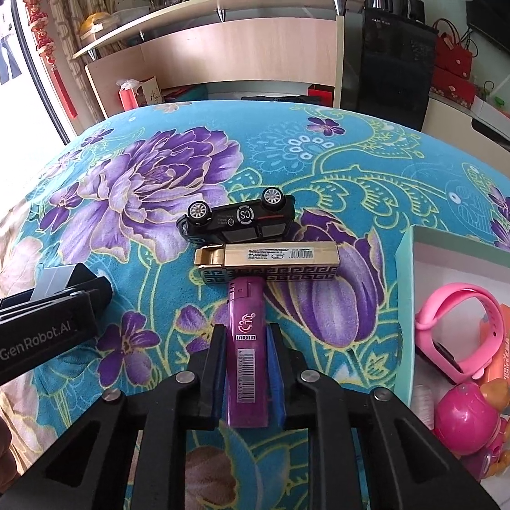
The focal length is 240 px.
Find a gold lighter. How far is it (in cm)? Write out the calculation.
Pixel: (274, 261)
Edge pixels: (195, 264), (339, 259)
Size in pixels = sqrt((339 - 195)^2 + (264 - 259)^2) = 144 px
Physical size: about 8.0 cm
Depth = focal length * physical size / size in pixels = 240 * 8.0 / 144 = 13.3 cm
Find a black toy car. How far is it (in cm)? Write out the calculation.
Pixel: (265, 218)
Edge pixels: (179, 219), (294, 212)
Size in pixels = sqrt((294 - 179)^2 + (219 - 212)^2) = 115 px
Physical size: about 6.8 cm
Depth = focal length * physical size / size in pixels = 240 * 6.8 / 115 = 14.2 cm
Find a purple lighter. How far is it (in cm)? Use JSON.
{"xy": [247, 379], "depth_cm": 10.3}
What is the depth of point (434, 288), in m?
0.12
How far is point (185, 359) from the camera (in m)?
0.12
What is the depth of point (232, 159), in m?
0.21
